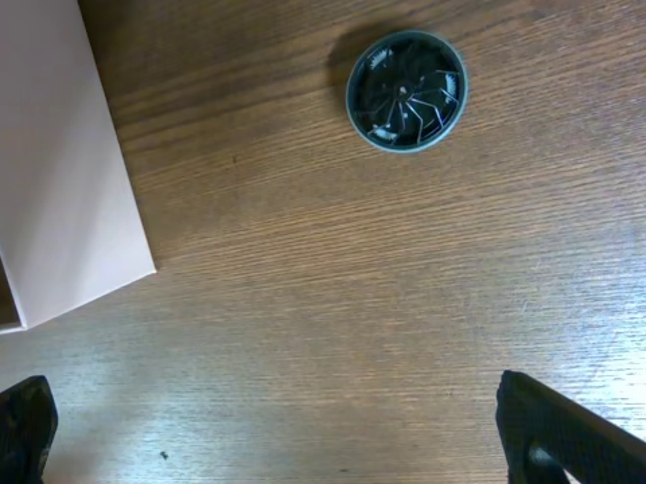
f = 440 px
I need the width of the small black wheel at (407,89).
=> I'd put it at 0.052 meters.
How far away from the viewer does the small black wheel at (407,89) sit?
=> I'd say 0.191 meters.
